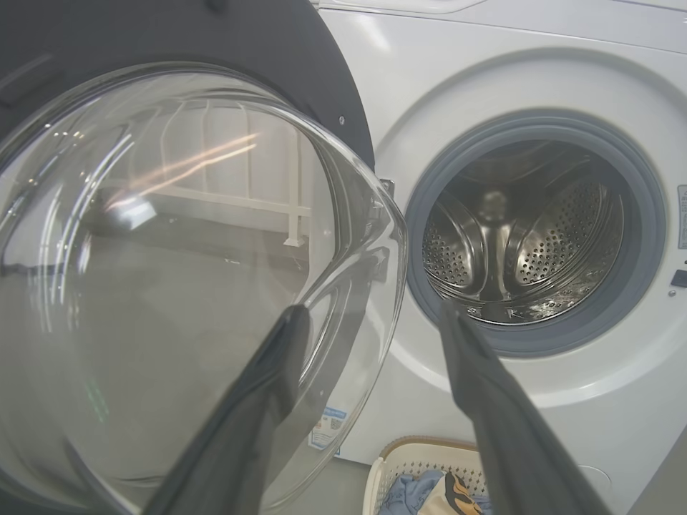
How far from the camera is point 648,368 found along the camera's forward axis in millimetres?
435

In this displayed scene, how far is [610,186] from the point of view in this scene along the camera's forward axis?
0.389m

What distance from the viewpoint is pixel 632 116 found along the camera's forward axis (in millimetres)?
346

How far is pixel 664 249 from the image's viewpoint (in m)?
0.390

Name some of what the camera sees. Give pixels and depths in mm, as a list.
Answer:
- white washing machine [569,79]: 351 mm
- cream basket [393,466]: 555 mm

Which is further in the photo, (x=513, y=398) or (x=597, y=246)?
(x=597, y=246)

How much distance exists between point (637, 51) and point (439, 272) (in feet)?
1.087

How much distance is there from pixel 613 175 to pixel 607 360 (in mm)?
258

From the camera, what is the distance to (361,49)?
389 mm

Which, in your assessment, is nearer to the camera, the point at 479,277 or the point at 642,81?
the point at 642,81

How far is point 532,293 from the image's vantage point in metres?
0.485

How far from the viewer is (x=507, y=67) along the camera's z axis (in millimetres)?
361

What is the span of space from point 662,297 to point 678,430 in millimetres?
213

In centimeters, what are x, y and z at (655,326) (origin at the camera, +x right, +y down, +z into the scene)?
(40.7, 9.2, 42.7)

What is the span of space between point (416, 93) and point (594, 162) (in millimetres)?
223

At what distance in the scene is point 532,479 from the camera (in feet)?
0.202

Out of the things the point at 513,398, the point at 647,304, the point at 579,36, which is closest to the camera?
the point at 513,398

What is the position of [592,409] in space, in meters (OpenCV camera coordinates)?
(0.354, 0.219, 0.479)
